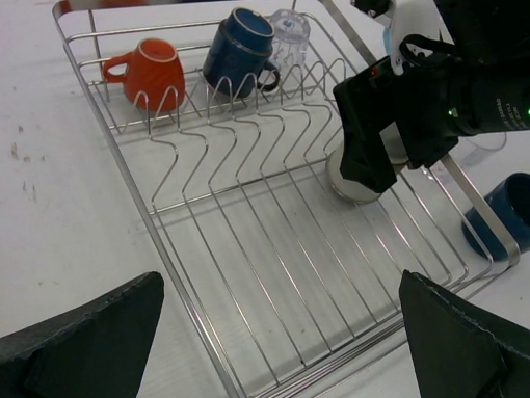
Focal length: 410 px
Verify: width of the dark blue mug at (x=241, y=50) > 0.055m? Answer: Yep.
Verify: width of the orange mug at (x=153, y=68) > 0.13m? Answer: Nope.
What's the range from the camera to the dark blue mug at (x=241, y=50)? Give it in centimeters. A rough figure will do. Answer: Looking through the camera, the dark blue mug at (x=241, y=50) is about 43cm away.
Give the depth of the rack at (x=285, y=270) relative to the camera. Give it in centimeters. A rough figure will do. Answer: The depth of the rack at (x=285, y=270) is 43cm.
